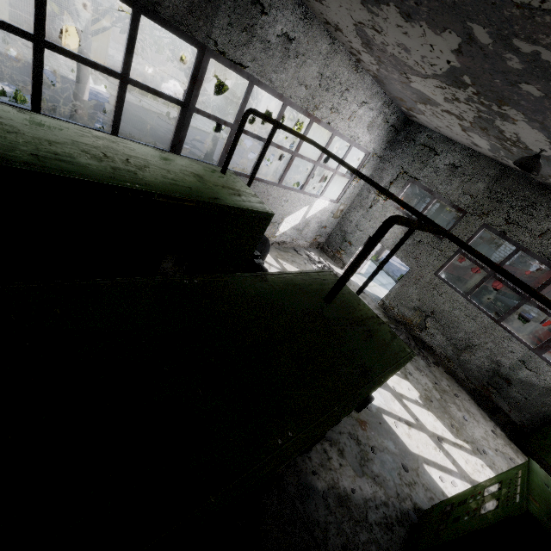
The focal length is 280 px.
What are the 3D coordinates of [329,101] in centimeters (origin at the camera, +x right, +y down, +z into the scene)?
(169, -548, 866)

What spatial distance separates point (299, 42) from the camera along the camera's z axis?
6.93 metres

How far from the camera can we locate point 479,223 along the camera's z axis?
10047mm

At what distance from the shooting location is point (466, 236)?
10.3 m

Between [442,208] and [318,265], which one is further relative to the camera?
[442,208]

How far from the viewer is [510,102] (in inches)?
200

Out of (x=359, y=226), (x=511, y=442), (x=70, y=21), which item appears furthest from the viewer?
(x=70, y=21)

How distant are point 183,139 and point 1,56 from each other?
16.4 meters

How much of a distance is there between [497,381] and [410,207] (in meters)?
8.26

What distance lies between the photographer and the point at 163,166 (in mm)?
5219

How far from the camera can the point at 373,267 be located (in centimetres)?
1719

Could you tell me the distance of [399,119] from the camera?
1124 centimetres

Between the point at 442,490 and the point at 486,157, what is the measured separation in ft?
34.3

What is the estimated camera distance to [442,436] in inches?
306

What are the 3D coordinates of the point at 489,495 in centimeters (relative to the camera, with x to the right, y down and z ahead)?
(350, 360, 451)

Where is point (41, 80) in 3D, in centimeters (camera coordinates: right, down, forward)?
(-414, -346, 488)

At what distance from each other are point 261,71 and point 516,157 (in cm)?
760

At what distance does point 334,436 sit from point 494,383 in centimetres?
767

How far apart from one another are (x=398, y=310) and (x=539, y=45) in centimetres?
1008

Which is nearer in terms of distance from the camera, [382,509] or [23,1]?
[382,509]

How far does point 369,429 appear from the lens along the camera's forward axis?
6.72 m

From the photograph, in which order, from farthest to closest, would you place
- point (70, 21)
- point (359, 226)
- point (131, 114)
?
point (70, 21)
point (131, 114)
point (359, 226)

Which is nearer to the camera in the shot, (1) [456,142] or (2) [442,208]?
(1) [456,142]
